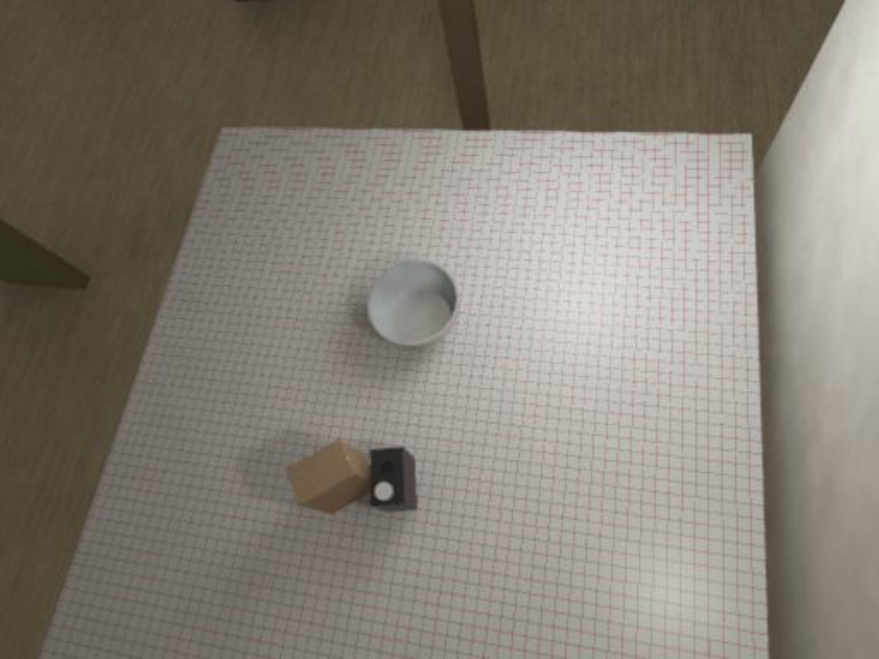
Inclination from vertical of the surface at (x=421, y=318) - 90 deg
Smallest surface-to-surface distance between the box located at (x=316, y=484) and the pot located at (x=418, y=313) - 15.6 cm
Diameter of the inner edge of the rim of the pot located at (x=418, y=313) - 12.8 cm
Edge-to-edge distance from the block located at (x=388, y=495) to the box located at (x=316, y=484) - 0.8 cm
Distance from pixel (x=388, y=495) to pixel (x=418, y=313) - 29.7 cm
